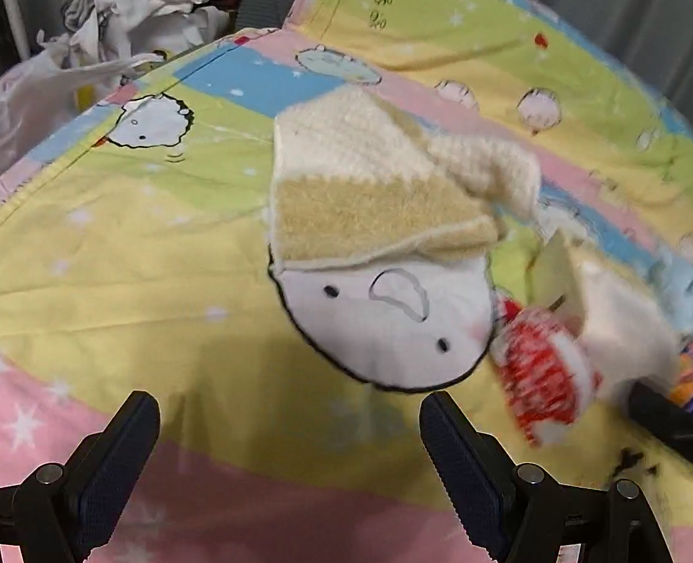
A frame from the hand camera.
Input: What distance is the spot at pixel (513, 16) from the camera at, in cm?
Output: About 41.4cm from the camera.
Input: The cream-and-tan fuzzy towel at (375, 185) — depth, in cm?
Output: Roughly 19.7cm.
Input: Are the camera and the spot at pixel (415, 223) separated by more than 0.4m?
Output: Nope
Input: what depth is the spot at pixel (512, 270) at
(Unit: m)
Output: Approximately 0.263m.
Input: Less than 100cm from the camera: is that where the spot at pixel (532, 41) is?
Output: Yep
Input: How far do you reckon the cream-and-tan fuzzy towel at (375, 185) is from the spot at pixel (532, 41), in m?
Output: It comes to 0.457m.
